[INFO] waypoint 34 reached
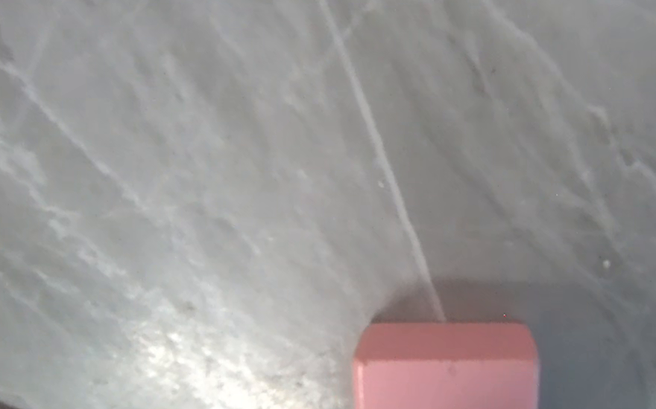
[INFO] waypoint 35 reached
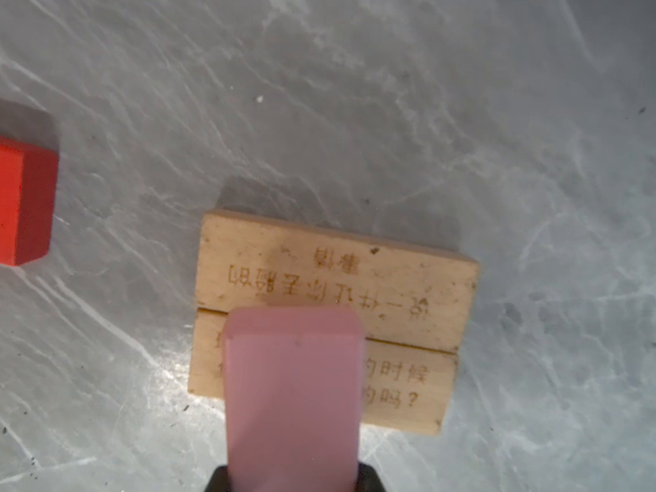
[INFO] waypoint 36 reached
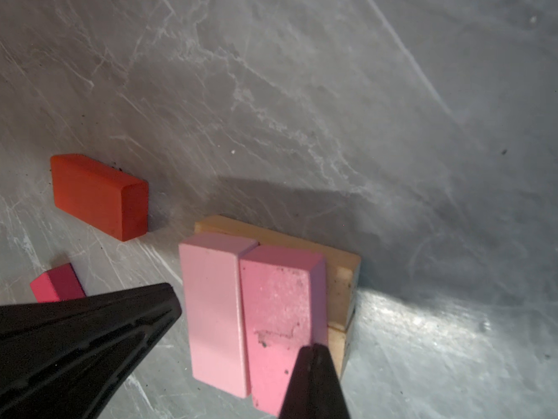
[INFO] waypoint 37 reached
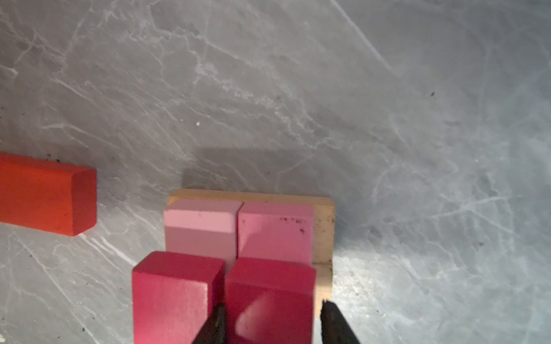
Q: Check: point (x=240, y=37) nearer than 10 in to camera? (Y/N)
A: Y.
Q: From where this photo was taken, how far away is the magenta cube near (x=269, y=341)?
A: 3.4 in.
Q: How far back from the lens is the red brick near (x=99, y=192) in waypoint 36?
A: 6.4 in.
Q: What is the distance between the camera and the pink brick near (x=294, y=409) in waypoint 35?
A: 3.1 in.
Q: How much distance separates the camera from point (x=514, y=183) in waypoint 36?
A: 3.2 in.
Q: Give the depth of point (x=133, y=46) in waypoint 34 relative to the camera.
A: 3.7 in.
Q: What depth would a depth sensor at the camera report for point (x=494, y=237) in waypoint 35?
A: 4.7 in.
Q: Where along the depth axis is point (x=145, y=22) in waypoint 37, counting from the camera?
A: 4.8 in.
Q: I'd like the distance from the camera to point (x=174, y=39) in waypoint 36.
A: 5.3 in.
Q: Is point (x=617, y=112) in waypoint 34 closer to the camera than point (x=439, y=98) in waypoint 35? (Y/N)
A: Y.
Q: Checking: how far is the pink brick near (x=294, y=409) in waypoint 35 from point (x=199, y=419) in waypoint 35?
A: 2.5 in.
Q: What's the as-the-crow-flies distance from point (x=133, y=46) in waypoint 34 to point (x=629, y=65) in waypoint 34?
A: 3.1 in.
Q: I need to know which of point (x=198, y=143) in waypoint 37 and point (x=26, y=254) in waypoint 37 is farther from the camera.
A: Point (x=26, y=254) in waypoint 37.
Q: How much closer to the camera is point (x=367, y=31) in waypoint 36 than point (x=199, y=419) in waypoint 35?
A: 1.2 in.
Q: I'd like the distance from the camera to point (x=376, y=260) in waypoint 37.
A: 5.0 in.
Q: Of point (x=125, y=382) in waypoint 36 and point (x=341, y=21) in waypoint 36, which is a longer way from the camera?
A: Point (x=125, y=382) in waypoint 36.
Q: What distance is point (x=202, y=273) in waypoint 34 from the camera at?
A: 3.8 in.
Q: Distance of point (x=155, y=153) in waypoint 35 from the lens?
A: 4.3 in.
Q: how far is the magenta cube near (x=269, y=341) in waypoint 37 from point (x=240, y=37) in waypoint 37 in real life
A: 4.5 in.
